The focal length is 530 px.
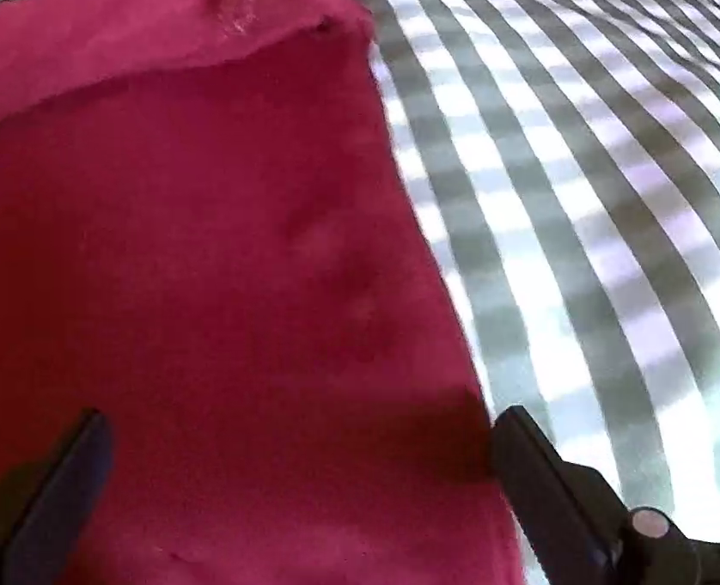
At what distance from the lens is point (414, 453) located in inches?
4.82

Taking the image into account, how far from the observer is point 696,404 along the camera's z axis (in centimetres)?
12.3

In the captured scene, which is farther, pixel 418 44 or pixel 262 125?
pixel 418 44

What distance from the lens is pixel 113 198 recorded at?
17.7 cm

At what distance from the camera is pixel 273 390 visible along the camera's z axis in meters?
0.135

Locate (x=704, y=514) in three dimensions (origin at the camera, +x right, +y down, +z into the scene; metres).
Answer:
(0.093, 0.058, 0.109)

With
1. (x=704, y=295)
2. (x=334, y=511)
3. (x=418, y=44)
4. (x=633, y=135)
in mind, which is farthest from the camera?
(x=418, y=44)

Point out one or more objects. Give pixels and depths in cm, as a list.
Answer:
- cloth (146, 302): 15.3 cm
- bedspread (687, 148): 16.6 cm

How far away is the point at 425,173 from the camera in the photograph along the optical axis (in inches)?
7.03

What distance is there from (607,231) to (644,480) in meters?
0.078

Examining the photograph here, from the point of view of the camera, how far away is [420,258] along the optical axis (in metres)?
0.151

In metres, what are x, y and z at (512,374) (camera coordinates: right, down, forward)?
(0.041, 0.022, 0.138)

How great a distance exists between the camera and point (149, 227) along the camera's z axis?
0.554 feet

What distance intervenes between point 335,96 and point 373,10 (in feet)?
0.273

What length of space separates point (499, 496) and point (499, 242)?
78mm

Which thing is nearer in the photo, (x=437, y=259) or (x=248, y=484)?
(x=248, y=484)

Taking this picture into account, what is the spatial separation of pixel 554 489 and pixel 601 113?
0.160 metres

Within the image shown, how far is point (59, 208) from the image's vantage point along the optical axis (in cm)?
18.0
